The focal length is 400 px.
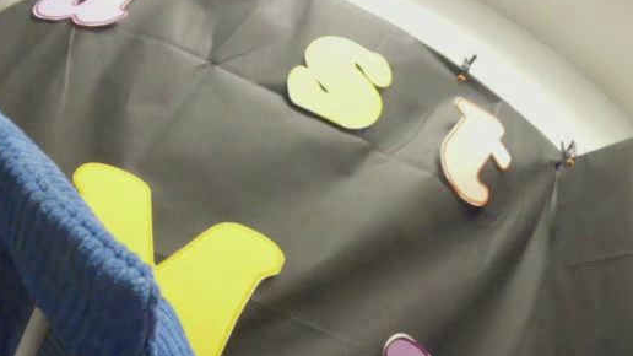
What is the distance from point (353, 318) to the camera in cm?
60.6

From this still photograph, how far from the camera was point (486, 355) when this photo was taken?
685mm

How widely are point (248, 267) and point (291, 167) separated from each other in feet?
0.666

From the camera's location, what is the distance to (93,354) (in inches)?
3.14

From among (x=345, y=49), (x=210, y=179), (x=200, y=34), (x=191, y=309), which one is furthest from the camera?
(x=345, y=49)

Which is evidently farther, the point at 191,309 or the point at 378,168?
the point at 378,168

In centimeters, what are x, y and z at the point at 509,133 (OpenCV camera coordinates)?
(51.7, -16.7, 95.8)

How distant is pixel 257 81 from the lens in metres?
0.706

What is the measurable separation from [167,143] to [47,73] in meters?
0.281

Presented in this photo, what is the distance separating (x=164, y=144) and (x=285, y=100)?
236mm

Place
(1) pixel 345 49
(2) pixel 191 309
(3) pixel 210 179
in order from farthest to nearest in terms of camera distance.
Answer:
(1) pixel 345 49, (3) pixel 210 179, (2) pixel 191 309

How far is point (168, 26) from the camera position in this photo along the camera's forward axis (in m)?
0.690

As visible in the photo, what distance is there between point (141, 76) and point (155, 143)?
6.16 inches

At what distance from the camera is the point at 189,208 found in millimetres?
573

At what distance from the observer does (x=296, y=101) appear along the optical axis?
0.713 m

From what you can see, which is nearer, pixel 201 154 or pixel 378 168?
pixel 201 154

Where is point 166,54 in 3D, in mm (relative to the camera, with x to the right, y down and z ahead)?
(-255, -275, 664)

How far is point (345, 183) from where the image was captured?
2.266ft

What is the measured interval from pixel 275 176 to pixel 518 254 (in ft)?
1.954

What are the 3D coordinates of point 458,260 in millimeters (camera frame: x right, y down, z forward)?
(287, 166, 732)

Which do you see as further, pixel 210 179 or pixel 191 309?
pixel 210 179

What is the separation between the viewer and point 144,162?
1.888 ft

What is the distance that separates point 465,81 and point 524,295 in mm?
607
